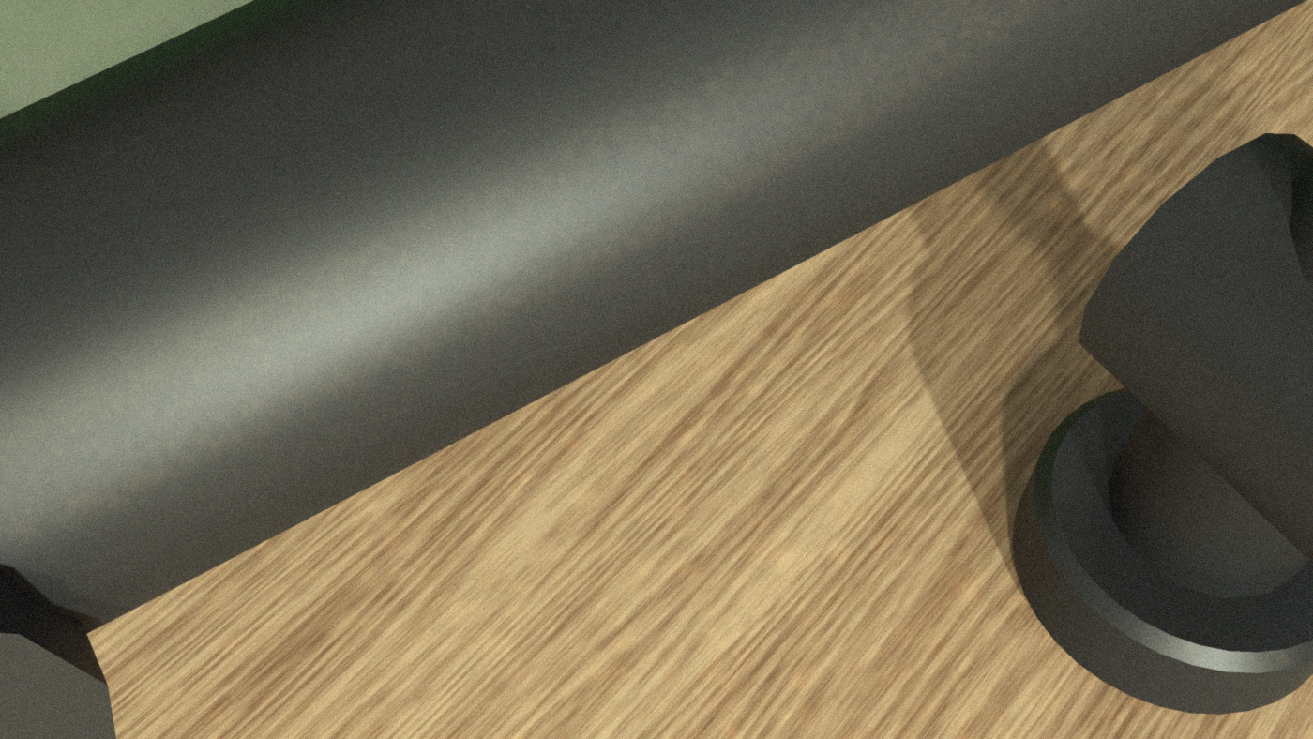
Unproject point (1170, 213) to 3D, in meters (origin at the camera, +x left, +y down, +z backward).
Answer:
(-0.118, -0.036, -0.300)

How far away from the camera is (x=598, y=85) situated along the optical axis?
5.14 inches

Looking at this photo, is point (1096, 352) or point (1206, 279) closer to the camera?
point (1206, 279)

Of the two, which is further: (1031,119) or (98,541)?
(1031,119)

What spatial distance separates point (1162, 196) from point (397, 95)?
0.426 metres

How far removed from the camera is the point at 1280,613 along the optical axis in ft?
1.142

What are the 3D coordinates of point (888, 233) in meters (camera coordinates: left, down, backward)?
(-0.085, -0.050, -0.480)

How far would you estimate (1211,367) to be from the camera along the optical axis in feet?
0.965

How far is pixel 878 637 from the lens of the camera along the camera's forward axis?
14.99 inches

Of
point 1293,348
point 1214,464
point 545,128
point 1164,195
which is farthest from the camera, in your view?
point 1164,195

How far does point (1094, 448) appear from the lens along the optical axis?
1.247ft

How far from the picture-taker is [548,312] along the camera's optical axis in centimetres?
13.9

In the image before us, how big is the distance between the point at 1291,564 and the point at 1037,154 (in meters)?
0.216

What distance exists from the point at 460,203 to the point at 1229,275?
21.8 centimetres

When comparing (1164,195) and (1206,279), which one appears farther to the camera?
(1164,195)

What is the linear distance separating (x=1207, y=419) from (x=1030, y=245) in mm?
188

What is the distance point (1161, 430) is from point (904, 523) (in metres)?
0.095

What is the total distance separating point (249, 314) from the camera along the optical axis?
0.419ft

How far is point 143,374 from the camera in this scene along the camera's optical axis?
0.126 metres

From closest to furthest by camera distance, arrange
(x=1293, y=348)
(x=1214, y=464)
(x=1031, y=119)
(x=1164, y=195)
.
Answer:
(x=1031, y=119) → (x=1293, y=348) → (x=1214, y=464) → (x=1164, y=195)

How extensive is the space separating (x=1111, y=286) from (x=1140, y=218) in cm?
19.4

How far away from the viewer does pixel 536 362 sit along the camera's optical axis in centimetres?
14.3

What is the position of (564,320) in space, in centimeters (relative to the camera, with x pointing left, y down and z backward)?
(1.0, -0.5, -14.0)
